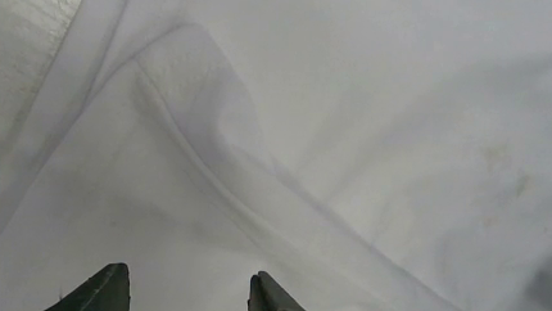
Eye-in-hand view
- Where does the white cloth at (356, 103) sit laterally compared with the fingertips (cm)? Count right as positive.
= 6.8
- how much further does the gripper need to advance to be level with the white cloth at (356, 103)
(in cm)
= 9.5
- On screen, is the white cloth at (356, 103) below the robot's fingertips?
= no
